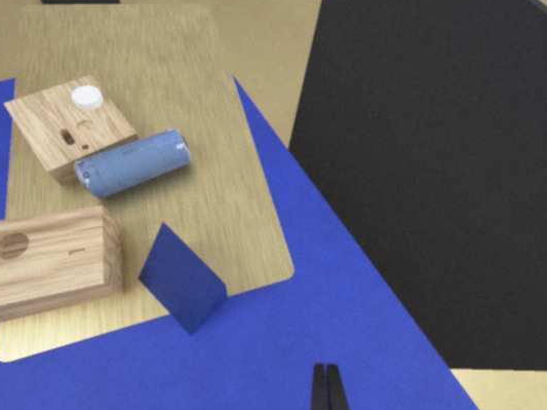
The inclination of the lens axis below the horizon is 63°.
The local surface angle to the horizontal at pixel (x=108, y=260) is 90°.
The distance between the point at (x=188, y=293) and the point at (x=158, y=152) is 8 inches.
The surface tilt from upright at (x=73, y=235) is 90°.
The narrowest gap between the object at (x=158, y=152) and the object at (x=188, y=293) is 4 inches.
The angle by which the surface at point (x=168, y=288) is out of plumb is 34°.
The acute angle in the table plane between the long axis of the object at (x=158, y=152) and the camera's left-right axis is 32°.
